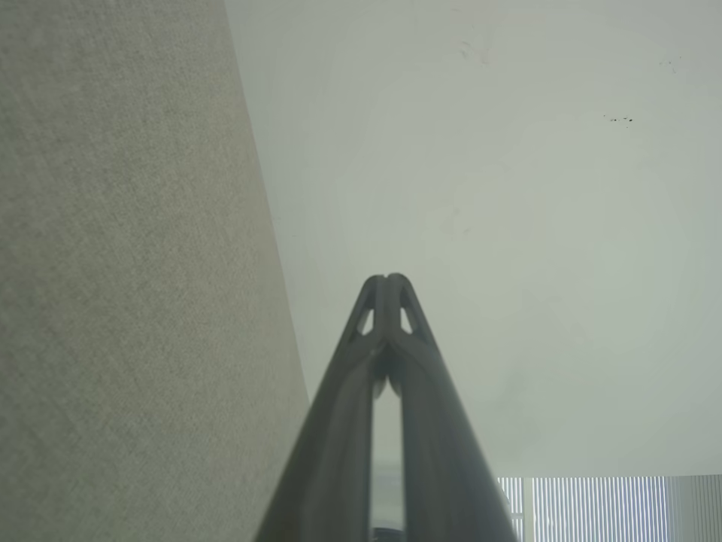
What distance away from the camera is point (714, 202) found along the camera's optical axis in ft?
1.84

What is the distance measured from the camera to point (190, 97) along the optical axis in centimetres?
24.8

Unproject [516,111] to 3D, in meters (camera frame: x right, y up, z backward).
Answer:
(0.237, 0.246, -0.531)

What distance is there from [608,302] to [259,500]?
2.344 ft

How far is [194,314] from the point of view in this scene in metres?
0.26

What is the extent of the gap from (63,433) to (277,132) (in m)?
0.51

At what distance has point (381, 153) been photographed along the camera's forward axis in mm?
590

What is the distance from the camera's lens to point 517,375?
2.814ft

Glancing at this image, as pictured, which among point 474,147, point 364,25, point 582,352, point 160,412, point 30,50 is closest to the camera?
point 30,50

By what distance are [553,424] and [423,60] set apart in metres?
0.88

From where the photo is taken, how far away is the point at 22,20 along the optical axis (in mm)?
138

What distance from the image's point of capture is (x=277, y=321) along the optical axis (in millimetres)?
422

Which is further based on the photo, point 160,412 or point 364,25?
point 364,25

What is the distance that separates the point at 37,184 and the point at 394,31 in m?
0.48

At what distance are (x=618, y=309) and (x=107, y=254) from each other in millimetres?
839

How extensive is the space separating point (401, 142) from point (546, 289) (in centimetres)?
43.0

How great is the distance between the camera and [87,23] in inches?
6.54

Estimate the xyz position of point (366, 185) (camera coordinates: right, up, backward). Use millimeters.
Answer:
(10, 147, -625)

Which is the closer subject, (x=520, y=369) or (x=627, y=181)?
(x=627, y=181)

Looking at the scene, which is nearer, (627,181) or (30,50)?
(30,50)

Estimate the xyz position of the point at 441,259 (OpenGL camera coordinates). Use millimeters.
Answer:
(156, 24, -702)

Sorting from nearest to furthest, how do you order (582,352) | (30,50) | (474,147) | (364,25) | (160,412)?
1. (30,50)
2. (160,412)
3. (364,25)
4. (474,147)
5. (582,352)

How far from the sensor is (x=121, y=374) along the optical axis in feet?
0.64
